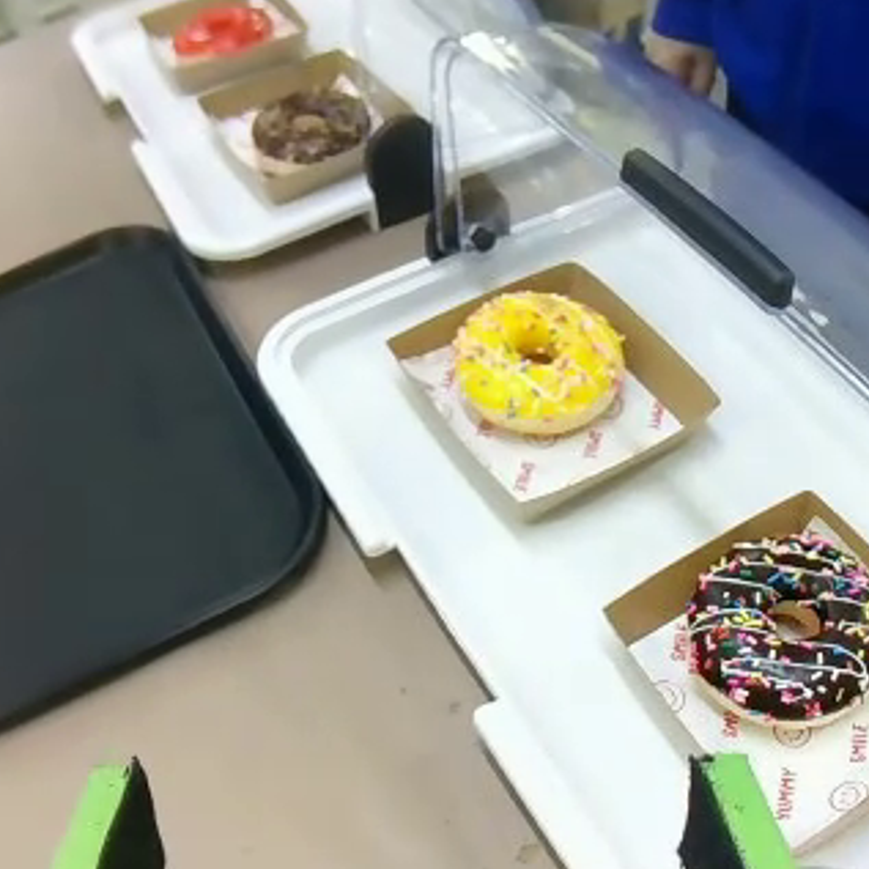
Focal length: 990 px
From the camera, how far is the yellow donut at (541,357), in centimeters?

54.6 cm

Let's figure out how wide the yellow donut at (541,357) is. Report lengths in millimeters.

89 mm

